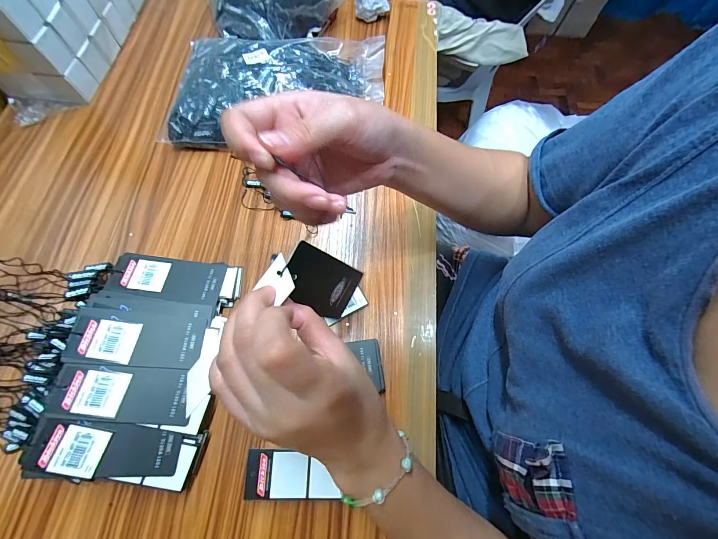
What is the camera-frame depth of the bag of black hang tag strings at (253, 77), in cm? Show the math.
Opposite edges: (175, 95), (384, 92)
Actual size across the line of sight ~ 27.9 cm
Size in the image = sqrt((384 - 175)**2 + (95 - 92)**2) = 209 px
Focal length ~ 320 px
Distance from the camera = focal length * actual size / size in the image = 320 * 27.9 / 209 = 42.7 cm
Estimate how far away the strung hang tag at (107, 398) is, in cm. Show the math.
Opposite edges: (49, 392), (186, 400)
Actual size across the line of sight ~ 12.1 cm
Size in the image = sqrt((186 - 49)**2 + (400 - 392)**2) = 137 px
Distance from the camera = focal length * actual size / size in the image = 320 * 12.1 / 137 = 28.3 cm
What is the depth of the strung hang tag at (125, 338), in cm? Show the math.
Opposite edges: (70, 335), (202, 344)
Actual size across the line of sight ~ 12.4 cm
Size in the image = sqrt((202 - 70)**2 + (344 - 335)**2) = 132 px
Distance from the camera = focal length * actual size / size in the image = 320 * 12.4 / 132 = 30.1 cm
